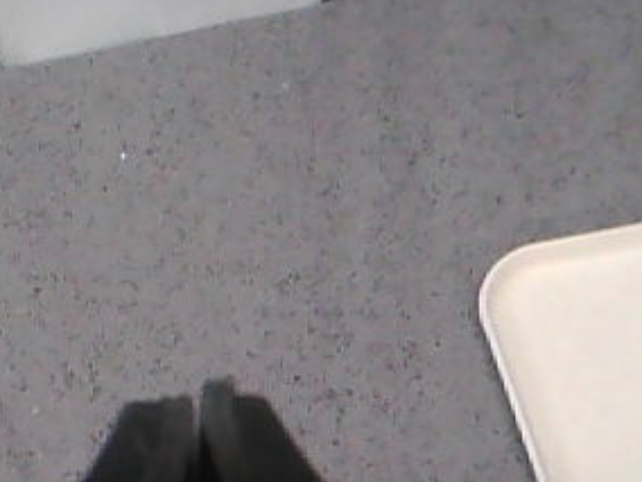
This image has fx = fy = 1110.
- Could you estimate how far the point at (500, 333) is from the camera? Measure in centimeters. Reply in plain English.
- The point at (500, 333) sits 51.1 cm from the camera.
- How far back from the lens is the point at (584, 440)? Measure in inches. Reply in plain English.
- From the viewpoint of this photo, the point at (584, 440) is 19.0 in away.
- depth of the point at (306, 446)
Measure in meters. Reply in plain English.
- In this image, the depth of the point at (306, 446) is roughly 0.491 m.
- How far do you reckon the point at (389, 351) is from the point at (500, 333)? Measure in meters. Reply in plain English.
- A string stretched from the point at (389, 351) to the point at (500, 333) would measure 0.050 m.
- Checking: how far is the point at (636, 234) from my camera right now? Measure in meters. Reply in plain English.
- Measured from the camera, the point at (636, 234) is 0.529 m away.
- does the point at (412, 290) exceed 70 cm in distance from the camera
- Nope.
